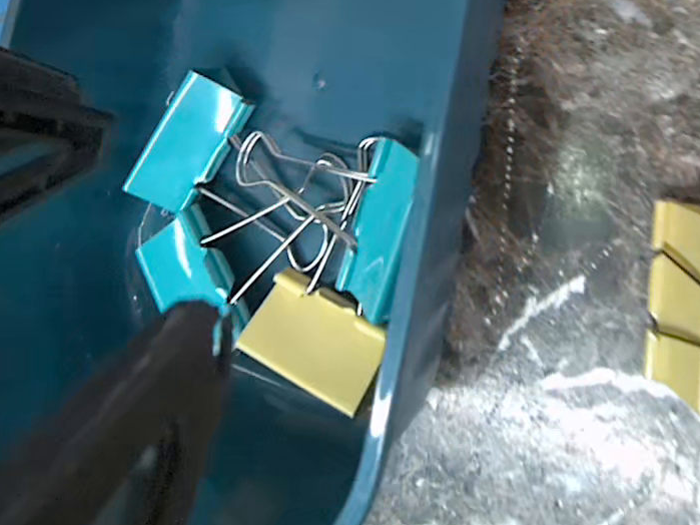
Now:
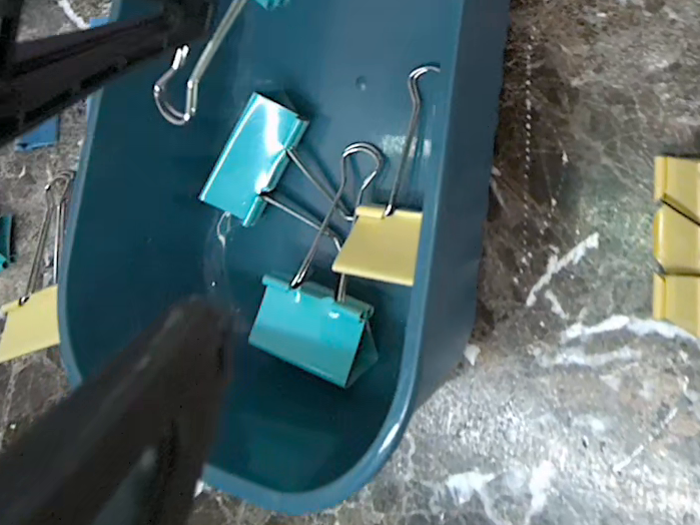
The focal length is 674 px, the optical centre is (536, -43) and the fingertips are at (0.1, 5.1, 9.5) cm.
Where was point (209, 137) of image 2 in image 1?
[134, 126]
